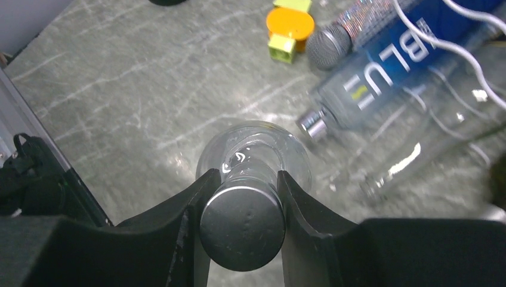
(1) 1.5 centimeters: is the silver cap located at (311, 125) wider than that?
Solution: Yep.
